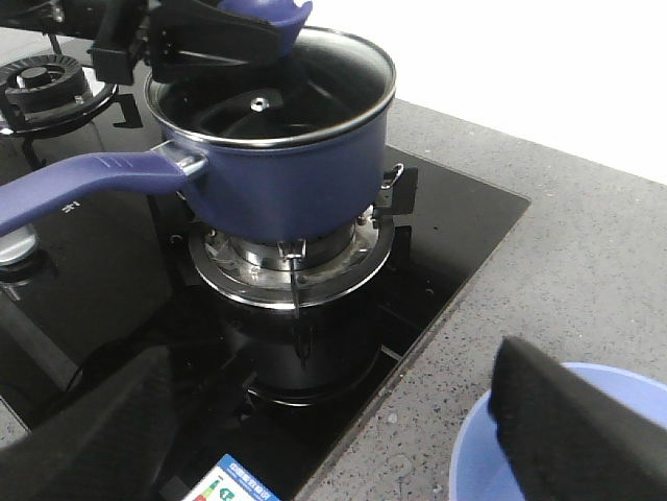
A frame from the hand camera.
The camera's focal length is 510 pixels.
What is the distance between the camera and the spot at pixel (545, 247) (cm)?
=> 44.5cm
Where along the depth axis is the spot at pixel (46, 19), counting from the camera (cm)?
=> 31.2cm
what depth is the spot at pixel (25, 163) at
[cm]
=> 55.5cm
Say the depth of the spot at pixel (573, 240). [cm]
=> 45.1cm
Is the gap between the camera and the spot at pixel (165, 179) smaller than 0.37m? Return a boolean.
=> true
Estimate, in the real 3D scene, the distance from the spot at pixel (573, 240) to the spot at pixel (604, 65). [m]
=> 0.175m
